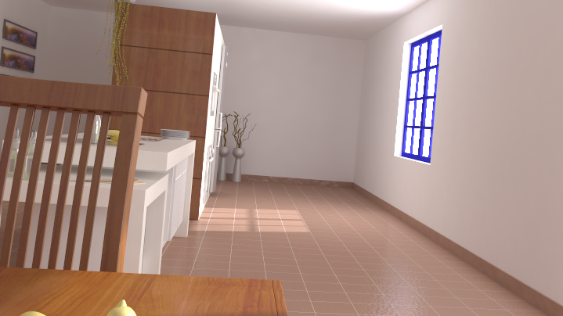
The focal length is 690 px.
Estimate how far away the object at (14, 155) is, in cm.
329.9
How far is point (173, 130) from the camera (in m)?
5.592
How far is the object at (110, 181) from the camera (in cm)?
343.8
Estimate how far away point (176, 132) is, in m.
5.592
